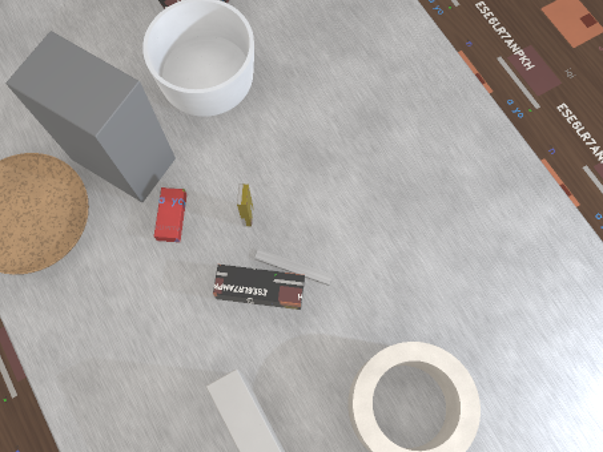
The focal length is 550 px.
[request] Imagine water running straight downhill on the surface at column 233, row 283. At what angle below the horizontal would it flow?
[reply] 0°
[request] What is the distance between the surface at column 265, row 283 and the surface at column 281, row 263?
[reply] 1.5 inches
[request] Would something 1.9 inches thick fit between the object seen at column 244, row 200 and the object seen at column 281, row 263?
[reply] no
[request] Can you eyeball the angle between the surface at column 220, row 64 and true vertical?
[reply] 90°
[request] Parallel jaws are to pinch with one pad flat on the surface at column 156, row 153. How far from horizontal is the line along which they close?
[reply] 0°
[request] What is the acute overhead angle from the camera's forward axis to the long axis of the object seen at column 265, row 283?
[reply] 84°
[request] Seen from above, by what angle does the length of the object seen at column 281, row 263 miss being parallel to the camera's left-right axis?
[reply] 20°
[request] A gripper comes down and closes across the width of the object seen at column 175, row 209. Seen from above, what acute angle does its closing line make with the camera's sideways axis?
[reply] 3°
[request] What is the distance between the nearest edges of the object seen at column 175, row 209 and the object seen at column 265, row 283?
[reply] 2.1 inches
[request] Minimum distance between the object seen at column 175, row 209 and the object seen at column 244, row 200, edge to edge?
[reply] 2.5 inches
